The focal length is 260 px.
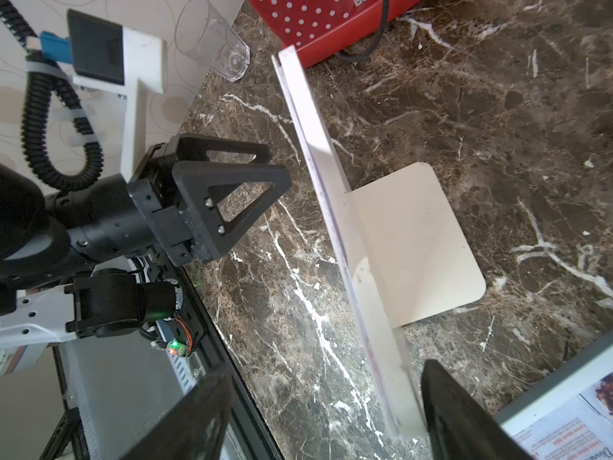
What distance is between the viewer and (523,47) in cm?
23.9

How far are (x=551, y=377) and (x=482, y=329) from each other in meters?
0.057

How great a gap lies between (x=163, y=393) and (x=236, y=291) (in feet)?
0.834

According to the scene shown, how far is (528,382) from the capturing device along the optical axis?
8.57 inches

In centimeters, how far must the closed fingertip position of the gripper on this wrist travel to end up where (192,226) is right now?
13.2

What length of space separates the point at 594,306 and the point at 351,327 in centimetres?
22.4

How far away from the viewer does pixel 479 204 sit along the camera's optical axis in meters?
0.249

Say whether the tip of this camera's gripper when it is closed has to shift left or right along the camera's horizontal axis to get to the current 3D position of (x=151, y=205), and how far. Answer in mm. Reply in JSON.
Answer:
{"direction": "left", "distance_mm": 106}

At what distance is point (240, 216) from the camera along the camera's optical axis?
206mm

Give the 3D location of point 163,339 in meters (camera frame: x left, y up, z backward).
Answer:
(0.268, -0.193, -0.506)

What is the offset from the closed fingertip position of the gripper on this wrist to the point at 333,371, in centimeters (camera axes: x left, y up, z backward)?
(-2.7, -11.5, -22.6)

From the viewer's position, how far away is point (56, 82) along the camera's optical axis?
16.7cm

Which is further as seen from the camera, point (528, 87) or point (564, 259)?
point (528, 87)

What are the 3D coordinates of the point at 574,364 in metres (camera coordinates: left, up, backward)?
(-0.220, -0.103, -0.195)

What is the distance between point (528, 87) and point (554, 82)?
0.066 ft

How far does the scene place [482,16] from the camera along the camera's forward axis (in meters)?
0.262

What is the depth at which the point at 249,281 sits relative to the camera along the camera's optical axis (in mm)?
413

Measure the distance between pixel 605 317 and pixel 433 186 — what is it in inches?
6.81

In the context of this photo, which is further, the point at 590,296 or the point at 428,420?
the point at 590,296

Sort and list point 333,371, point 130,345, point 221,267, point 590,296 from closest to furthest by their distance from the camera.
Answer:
point 590,296, point 333,371, point 221,267, point 130,345

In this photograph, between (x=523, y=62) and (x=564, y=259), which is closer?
(x=564, y=259)

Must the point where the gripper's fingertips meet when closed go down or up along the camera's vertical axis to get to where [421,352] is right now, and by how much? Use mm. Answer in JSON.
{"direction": "down", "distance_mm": 72}

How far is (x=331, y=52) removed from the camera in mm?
345

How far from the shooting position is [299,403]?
1.127 ft

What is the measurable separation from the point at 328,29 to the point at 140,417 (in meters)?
0.712

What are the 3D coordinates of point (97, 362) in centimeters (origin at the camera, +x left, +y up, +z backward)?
(49.1, -29.2, -64.7)

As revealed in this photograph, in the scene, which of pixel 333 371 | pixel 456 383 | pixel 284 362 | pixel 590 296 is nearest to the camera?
pixel 456 383
